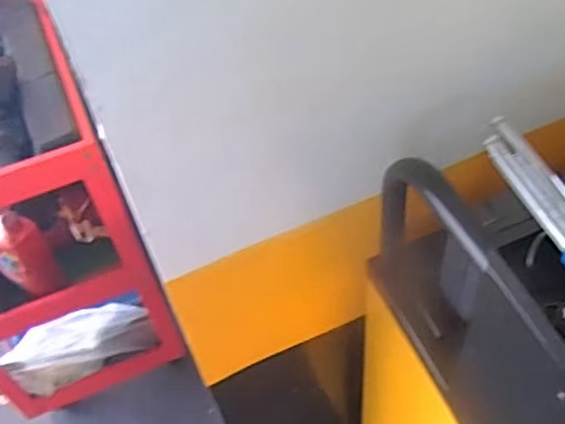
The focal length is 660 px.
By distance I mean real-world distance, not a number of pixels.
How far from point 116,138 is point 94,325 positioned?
0.910 m

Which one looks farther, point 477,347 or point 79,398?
point 79,398

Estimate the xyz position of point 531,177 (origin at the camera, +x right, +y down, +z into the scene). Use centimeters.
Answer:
(17.6, -2.4, 46.5)

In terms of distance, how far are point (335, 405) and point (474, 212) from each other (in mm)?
763

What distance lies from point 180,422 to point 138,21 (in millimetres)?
1061

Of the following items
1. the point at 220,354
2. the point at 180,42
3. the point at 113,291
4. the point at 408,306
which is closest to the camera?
the point at 180,42

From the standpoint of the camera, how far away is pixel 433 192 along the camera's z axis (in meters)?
0.534

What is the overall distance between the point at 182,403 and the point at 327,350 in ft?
1.157

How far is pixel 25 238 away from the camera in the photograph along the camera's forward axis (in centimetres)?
104.6

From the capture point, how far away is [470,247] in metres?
0.500

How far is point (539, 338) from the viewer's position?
16.67 inches

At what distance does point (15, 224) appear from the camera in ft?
3.311

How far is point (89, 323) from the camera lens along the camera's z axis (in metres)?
1.330

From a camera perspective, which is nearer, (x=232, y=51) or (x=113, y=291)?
(x=232, y=51)

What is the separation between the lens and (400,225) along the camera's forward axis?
2.153 ft

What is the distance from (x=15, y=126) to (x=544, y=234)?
0.751 meters

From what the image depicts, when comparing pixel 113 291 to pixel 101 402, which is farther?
pixel 101 402

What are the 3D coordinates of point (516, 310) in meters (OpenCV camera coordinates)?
(0.158, 0.066, 0.440)

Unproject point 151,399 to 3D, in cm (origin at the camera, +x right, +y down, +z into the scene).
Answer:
(-27.8, 39.6, 139.4)

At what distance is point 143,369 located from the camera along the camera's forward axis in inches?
53.34

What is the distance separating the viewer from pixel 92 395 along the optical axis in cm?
136.5

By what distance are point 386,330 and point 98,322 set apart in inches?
28.02

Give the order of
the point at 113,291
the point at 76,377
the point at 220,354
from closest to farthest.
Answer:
the point at 220,354 → the point at 113,291 → the point at 76,377
